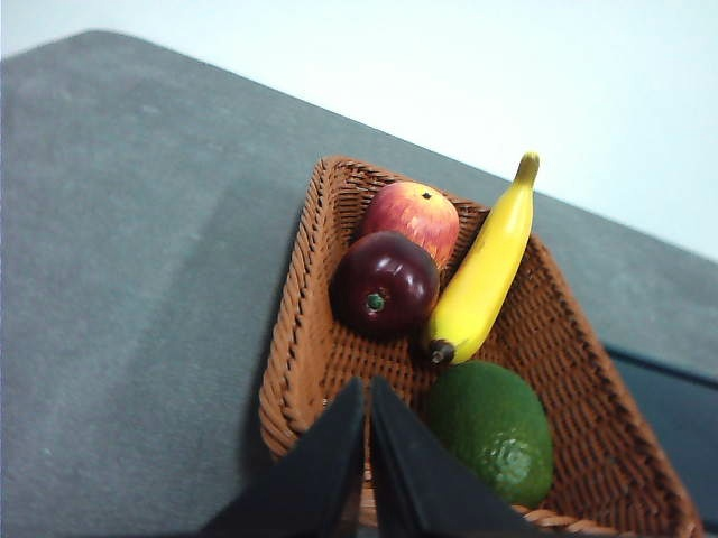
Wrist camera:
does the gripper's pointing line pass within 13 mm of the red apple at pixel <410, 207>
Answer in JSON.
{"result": false}
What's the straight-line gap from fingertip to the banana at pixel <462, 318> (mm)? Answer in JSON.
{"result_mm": 187}
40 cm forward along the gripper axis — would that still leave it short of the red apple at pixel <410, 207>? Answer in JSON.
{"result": false}
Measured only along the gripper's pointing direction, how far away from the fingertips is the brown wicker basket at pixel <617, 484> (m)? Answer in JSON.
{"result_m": 0.092}
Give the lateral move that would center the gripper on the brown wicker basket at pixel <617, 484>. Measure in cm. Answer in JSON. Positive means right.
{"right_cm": 12.0}
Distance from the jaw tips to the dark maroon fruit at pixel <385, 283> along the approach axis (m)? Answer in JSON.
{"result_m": 0.163}
